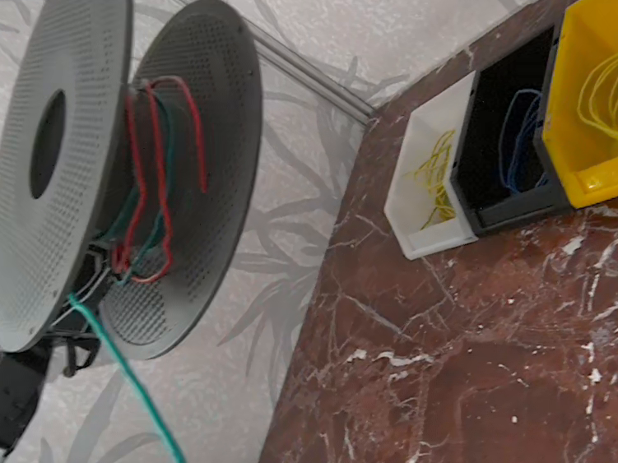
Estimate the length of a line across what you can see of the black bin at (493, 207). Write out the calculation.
Actual size ≈ 18.3 cm
Edges: (501, 59), (514, 226)
Size in the image = √((514 - 501)² + (226 - 59)²) = 168 px
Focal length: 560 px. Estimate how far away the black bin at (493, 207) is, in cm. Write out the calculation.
Distance = focal length · actual size / size in the image = 560 · 18.3 / 168 = 61.0 cm
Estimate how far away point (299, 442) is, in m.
0.81
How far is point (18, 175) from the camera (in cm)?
31.5
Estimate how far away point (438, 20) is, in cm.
88.8
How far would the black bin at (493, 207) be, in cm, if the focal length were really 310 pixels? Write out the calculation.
Distance = focal length · actual size / size in the image = 310 · 18.3 / 168 = 33.8 cm
